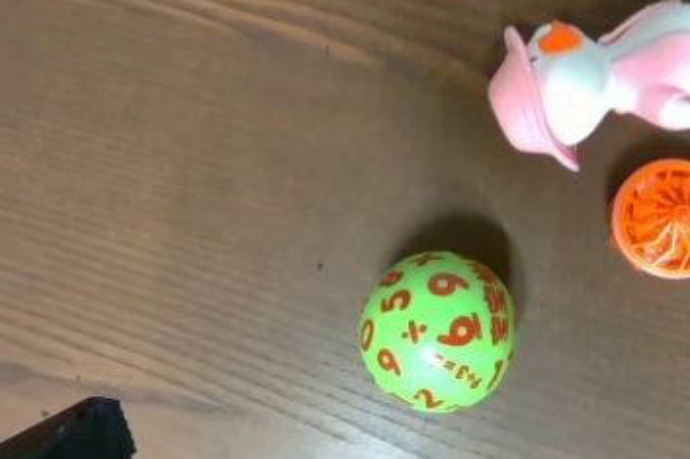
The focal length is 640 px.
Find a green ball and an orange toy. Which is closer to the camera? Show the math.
Green ball: at (438, 329), depth ≈ 23.8 cm
Orange toy: at (673, 211), depth ≈ 27.4 cm
Depths: 23.8 < 27.4
Closer to the camera: green ball
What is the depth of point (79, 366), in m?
0.318
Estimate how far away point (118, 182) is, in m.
0.324
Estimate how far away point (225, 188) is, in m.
0.319
